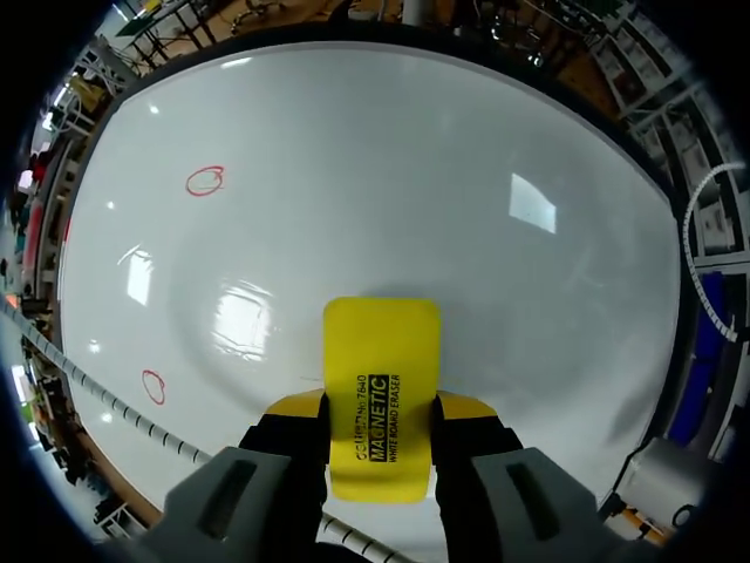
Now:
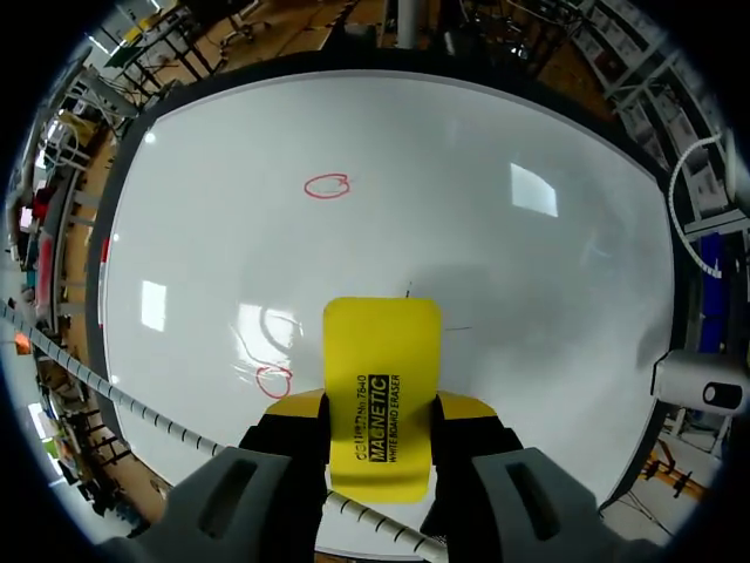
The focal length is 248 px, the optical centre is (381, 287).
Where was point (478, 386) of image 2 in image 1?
hidden
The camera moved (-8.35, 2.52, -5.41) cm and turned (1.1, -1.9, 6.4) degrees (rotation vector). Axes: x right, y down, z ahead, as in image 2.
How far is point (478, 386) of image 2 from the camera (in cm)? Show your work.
In image 1: hidden, so can't triangulate
Depth by eye ≈ 17.9 cm
